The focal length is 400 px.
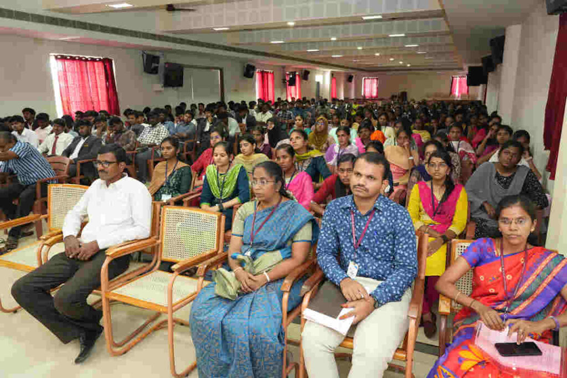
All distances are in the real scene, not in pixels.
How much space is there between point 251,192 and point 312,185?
0.66 m

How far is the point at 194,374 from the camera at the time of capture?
2211 mm

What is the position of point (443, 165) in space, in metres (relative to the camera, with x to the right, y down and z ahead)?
(1.09, -0.16, 2.73)

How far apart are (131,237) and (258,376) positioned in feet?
3.99

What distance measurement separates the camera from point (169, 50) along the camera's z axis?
1034 cm

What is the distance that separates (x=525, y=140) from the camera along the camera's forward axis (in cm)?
427

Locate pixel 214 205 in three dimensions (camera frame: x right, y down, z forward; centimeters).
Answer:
(-60, 14, 347)

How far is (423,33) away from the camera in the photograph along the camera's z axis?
898cm

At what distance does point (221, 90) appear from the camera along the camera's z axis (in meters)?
13.7

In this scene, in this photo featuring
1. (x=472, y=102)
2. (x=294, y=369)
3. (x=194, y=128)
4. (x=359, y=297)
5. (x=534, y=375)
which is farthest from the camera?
(x=472, y=102)

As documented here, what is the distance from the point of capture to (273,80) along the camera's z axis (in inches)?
675

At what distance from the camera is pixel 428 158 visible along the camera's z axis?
2.91 meters

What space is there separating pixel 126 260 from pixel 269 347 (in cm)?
124

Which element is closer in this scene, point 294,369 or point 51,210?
point 294,369

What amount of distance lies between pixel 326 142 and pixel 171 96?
7.25 meters

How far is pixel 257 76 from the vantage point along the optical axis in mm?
15906

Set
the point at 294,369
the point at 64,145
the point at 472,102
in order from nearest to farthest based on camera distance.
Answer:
the point at 294,369 < the point at 64,145 < the point at 472,102

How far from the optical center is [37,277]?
238cm

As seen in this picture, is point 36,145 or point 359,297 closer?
point 359,297

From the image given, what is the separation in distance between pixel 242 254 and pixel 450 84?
94.2ft

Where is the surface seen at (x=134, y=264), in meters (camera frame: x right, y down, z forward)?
(-1.31, 0.67, 3.51)

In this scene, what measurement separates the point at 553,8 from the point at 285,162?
7.83ft

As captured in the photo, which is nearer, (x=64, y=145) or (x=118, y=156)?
(x=118, y=156)
